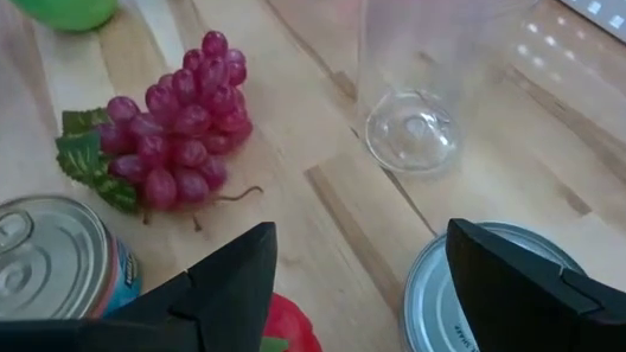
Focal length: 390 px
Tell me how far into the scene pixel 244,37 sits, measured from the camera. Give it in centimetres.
Its depth is about 31.5 centimetres.

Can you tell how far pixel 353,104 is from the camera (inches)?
Pixel 353,104 sits about 10.6 inches away.

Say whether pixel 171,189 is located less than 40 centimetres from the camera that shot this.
yes

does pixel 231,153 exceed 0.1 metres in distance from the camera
yes

